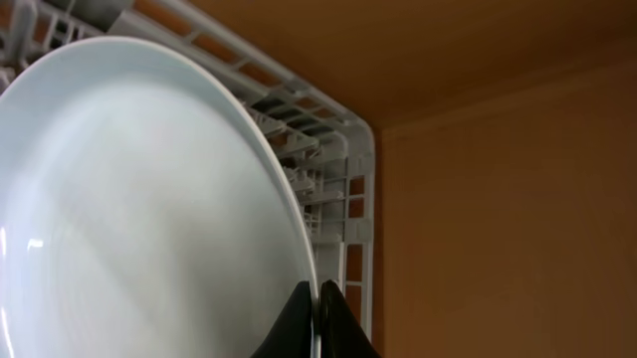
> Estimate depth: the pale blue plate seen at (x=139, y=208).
I'd estimate 13.5 centimeters.
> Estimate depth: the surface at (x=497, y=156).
I'd estimate 52.2 centimeters.
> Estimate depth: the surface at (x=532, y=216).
I'd estimate 47.3 centimeters.
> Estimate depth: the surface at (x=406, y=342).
I'd estimate 54.1 centimeters.
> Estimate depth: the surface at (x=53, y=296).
I'd estimate 14.4 centimeters.
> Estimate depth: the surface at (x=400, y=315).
I'd estimate 55.7 centimeters.
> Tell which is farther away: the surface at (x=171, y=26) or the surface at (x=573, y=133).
The surface at (x=573, y=133) is more distant.
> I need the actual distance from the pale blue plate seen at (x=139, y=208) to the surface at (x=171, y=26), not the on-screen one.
The distance is about 22.6 centimeters.
